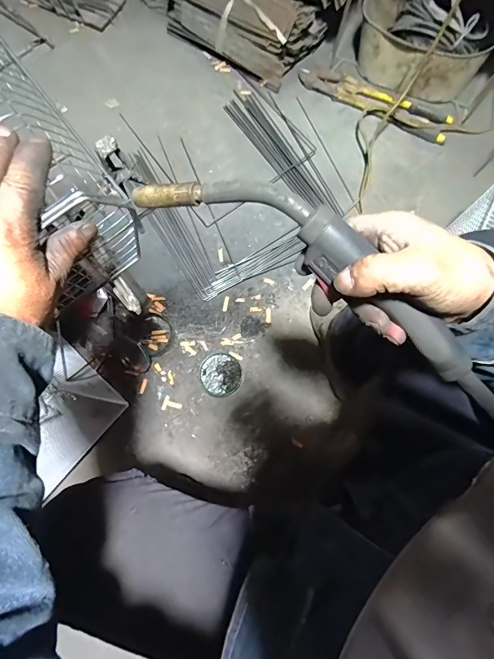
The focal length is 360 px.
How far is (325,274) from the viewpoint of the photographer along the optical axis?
256 mm

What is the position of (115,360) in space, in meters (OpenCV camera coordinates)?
(-0.298, 0.071, 0.816)

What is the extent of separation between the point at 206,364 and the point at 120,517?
453 mm

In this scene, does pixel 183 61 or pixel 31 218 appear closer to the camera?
pixel 31 218

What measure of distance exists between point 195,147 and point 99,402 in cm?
69.3

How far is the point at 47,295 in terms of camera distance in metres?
0.23

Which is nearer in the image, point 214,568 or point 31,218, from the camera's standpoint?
point 31,218

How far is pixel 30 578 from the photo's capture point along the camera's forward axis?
0.18m

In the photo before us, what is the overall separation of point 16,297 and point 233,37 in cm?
98.3

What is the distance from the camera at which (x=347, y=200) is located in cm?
91.4

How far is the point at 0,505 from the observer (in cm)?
17.7

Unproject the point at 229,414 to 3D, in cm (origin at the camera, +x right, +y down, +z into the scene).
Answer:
(-3.9, 19.3, 80.9)

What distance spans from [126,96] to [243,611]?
3.769ft

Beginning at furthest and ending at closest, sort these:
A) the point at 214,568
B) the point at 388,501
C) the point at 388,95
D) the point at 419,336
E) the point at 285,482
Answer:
the point at 388,95 > the point at 285,482 > the point at 214,568 > the point at 388,501 > the point at 419,336

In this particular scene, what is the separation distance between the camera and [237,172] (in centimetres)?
94.2

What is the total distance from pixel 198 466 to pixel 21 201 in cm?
68.1

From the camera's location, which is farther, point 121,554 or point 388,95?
point 388,95

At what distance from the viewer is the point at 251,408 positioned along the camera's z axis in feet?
2.65

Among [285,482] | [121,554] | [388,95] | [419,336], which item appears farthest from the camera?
[388,95]

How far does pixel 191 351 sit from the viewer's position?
0.84 metres

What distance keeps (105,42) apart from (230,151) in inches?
19.17

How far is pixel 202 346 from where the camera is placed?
2.751 feet

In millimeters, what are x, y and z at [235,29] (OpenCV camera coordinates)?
(-28, -732, 874)
